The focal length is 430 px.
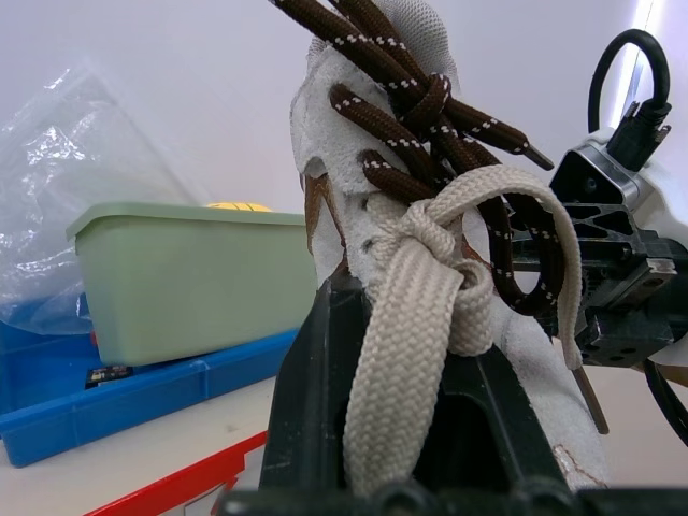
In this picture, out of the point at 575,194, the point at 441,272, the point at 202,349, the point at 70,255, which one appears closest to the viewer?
the point at 441,272

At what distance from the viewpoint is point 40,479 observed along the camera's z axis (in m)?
0.343

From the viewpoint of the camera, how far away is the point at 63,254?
498mm

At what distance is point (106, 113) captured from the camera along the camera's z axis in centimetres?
53.1

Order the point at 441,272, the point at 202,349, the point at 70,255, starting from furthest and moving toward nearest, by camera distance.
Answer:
the point at 70,255, the point at 202,349, the point at 441,272

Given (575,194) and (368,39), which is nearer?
(368,39)

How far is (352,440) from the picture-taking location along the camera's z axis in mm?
55

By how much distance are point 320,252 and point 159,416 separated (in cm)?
39.8

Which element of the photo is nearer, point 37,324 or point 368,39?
point 368,39

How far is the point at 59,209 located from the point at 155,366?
0.811ft

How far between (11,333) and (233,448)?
13.85 inches

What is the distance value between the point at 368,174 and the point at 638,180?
0.481 ft

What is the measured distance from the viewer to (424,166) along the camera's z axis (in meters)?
0.075

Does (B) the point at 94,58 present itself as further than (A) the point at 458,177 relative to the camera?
Yes

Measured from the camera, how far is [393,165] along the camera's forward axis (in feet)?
0.251

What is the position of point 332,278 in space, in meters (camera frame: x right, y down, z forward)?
(-0.002, 0.004, 0.076)

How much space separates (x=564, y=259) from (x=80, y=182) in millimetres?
582

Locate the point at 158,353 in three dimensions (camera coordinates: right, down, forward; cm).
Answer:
(-17.5, 9.0, 40.0)

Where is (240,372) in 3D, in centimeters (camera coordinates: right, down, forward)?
(-11.3, 12.5, 46.4)

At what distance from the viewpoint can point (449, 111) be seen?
0.077 meters

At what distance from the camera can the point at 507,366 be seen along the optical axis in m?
0.062

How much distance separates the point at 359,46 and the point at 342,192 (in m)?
0.025

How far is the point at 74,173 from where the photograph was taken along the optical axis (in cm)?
51.4
